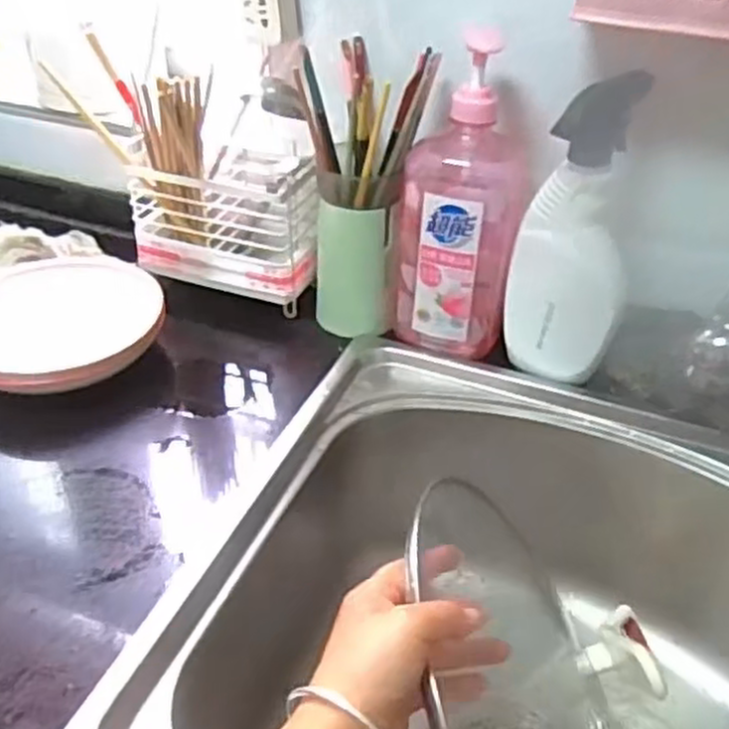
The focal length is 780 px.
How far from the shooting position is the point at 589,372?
0.629 meters

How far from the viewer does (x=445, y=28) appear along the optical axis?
1.992 ft

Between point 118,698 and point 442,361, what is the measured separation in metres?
0.367

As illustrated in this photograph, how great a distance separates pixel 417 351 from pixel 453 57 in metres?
0.242

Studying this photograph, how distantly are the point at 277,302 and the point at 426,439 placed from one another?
18.6cm

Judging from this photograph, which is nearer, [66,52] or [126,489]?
[126,489]

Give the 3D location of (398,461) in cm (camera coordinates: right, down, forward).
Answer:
(2.8, 7.9, 63.7)

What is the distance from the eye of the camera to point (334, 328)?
2.277 feet

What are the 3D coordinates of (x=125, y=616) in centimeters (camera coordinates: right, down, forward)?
(-14.5, 15.3, 47.0)

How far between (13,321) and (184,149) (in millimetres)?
198

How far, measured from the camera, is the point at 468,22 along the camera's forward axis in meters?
0.600

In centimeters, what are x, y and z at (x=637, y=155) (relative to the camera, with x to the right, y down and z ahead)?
(20.6, -15.8, 58.5)

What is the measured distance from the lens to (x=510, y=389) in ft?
2.179

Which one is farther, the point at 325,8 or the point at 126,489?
the point at 325,8

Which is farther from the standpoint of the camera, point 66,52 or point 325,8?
point 66,52

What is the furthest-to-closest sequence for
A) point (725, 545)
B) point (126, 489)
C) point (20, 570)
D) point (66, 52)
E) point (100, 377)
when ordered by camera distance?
point (66, 52), point (725, 545), point (100, 377), point (126, 489), point (20, 570)

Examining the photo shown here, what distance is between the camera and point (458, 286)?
2.064 ft

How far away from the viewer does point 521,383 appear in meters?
0.659

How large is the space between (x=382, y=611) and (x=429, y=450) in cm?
24.9

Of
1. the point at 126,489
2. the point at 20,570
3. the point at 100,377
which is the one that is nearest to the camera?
the point at 20,570

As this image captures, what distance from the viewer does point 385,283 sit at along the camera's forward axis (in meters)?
0.673

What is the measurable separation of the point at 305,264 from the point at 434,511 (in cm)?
25.6

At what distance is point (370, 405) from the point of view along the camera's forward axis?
63.8cm
